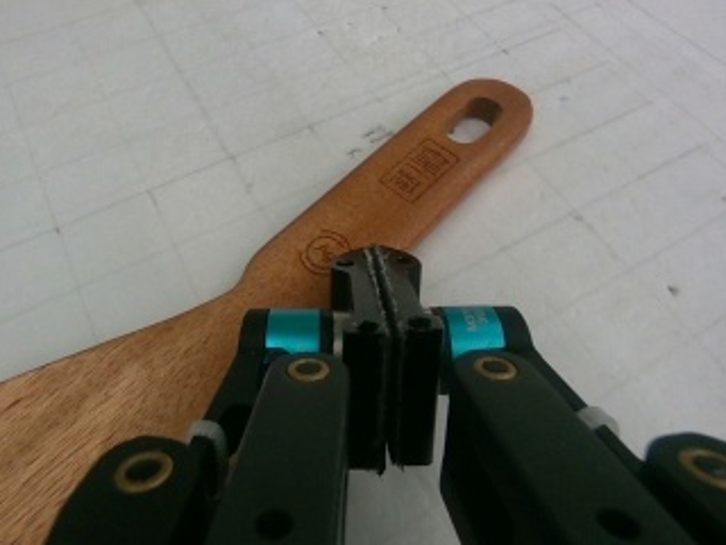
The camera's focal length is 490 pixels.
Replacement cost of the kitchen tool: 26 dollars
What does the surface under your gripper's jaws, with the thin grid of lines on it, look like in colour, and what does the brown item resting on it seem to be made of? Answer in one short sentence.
The surface is whitish, and the brown item seems to be made of wood.
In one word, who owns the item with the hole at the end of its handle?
Unknown
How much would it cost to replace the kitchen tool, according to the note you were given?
26 dollars
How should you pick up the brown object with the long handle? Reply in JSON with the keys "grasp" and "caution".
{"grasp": "close your jaws across the narrow handle", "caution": "grip firmly, since the wide end may make it tip or twist"}
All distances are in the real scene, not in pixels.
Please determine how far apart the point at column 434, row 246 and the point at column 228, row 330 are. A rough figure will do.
5 centimetres
